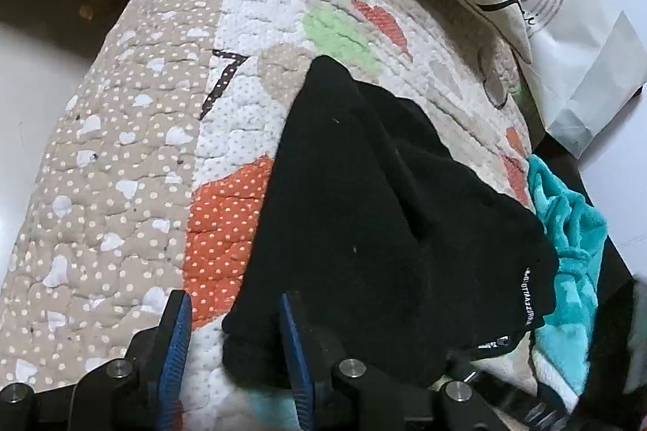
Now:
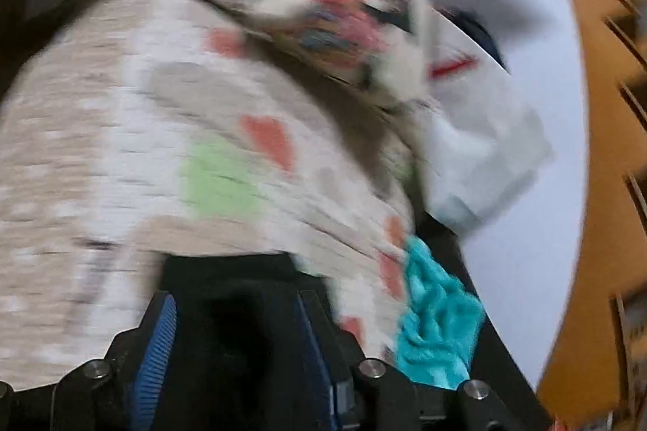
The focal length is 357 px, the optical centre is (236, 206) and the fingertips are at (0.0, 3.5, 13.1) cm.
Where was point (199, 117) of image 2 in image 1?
out of view
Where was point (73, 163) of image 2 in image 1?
[200, 7]
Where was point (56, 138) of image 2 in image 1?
out of view
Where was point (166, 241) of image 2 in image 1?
[292, 61]
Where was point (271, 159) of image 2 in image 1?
[385, 37]
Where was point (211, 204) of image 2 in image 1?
[333, 49]
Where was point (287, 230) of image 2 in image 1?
[409, 94]
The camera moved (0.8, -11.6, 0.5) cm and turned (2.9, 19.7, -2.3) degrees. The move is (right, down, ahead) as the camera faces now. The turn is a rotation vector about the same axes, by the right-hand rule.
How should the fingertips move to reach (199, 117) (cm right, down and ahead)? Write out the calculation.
Same point in image 1: out of view, so can't triangulate
Depth by eye: about 31.5 cm
Right of the camera: about -3.3 cm
Down from the camera: about -8.0 cm
From the fingertips = (right, down, depth) - fingertips = (-3.3, -8.0, 31.5) - (0.0, 3.5, 13.1) = (-3.3, -11.5, 18.4) cm
If I closed now, would that point be between the fingertips? no
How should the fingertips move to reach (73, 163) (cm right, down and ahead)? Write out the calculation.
Same point in image 1: (200, 7)
Lens distortion: too large to triangulate
Depth by eye: about 22.5 cm
Right of the camera: about -11.1 cm
Down from the camera: about -2.9 cm
From the fingertips = (right, down, depth) - fingertips = (-11.1, -2.9, 22.5) - (0.0, 3.5, 13.1) = (-11.1, -6.4, 9.4) cm
If I closed now, would that point be between the fingertips? no
